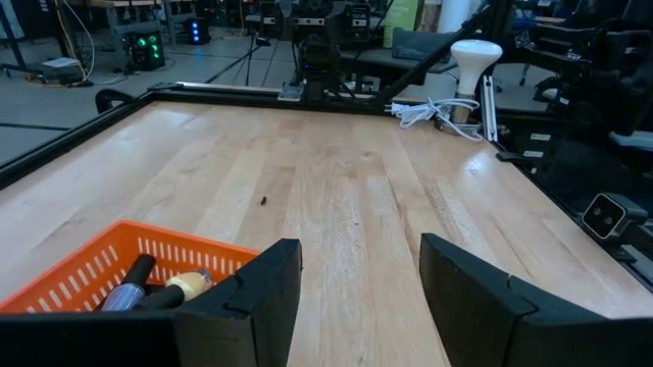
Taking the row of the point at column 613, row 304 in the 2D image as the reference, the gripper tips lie above it.
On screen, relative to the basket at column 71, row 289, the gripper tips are higher.
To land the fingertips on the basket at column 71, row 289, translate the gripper 19.6 cm to the left, 9.4 cm down and 9.9 cm forward.
